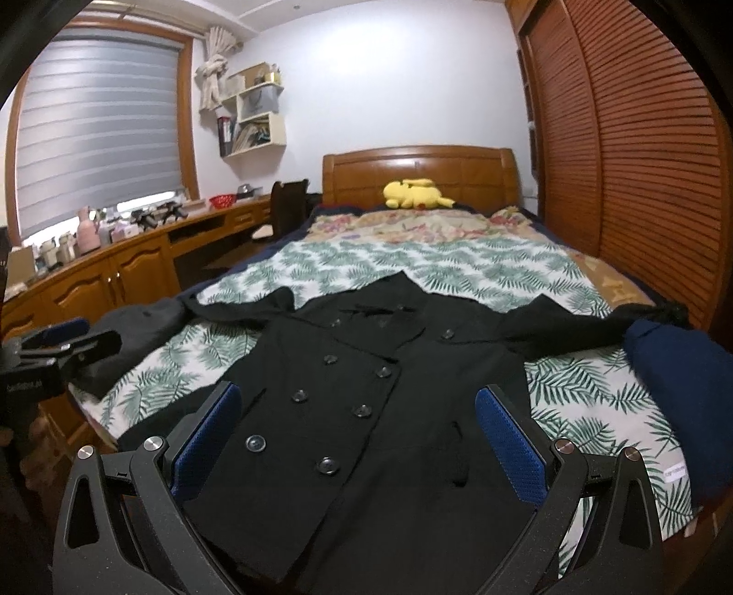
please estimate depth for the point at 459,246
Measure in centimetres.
106.0 cm
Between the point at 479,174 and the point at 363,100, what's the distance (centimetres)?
105.4 cm
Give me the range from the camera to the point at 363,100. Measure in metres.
1.781 m
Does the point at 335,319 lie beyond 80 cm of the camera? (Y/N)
N
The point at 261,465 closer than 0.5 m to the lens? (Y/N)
Y
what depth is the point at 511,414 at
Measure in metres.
0.084 m
